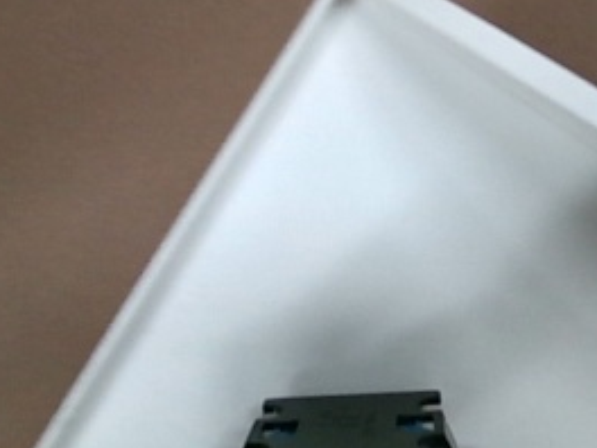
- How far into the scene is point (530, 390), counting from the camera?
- 165 millimeters
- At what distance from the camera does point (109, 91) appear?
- 238 millimeters
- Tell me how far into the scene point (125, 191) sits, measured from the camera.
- 244 millimeters
